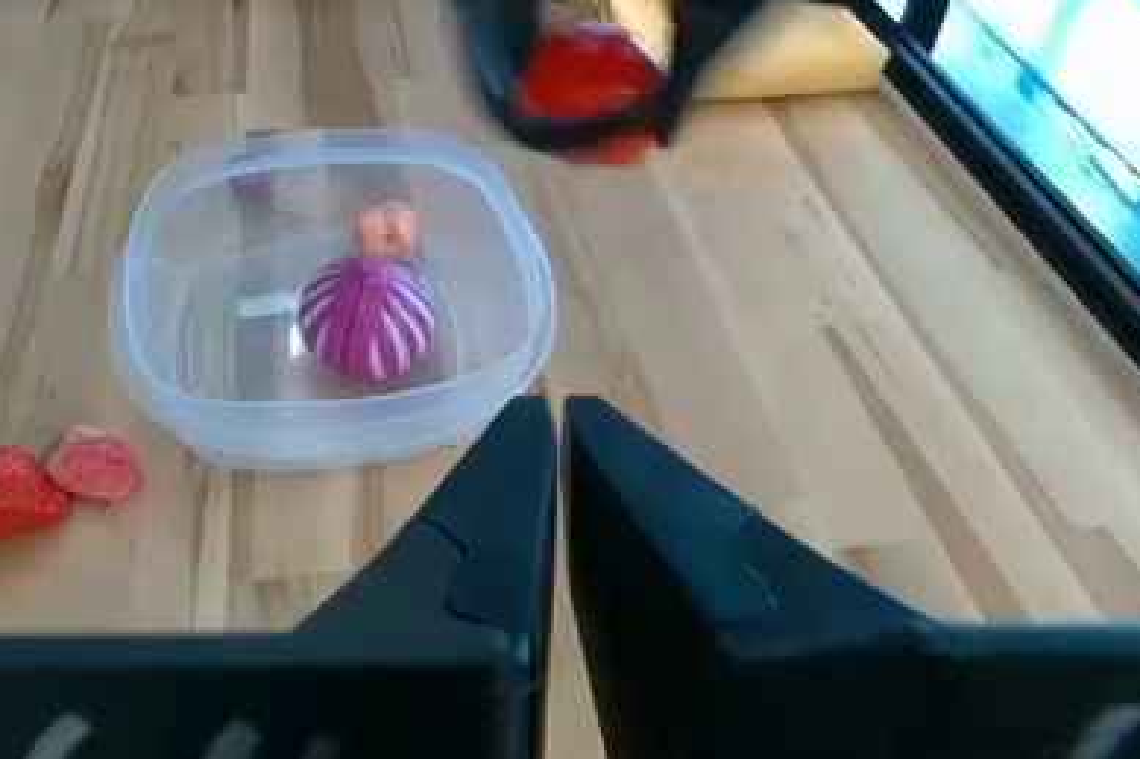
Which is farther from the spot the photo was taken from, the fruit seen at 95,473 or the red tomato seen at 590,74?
fruit
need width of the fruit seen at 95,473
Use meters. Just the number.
0.033
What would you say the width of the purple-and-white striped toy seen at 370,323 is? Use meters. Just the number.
0.055
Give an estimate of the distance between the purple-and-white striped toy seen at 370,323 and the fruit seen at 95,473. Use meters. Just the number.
0.118
